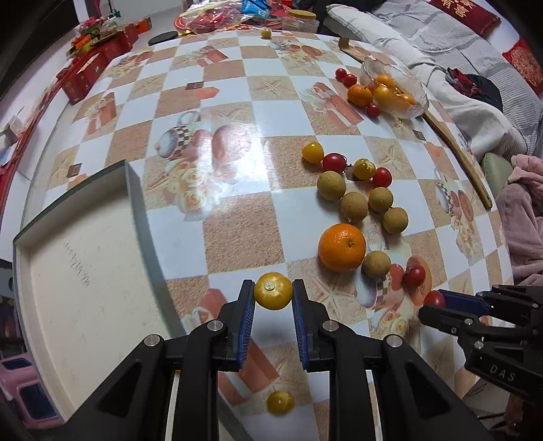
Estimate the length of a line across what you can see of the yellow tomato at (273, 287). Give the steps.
Actual span ~ 2.2 cm
Edges: (273, 272), (273, 310)
Span in the image = 310 - 272 = 38 px
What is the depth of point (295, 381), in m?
0.14
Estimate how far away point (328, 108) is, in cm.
23.7
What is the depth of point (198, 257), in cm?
16.6
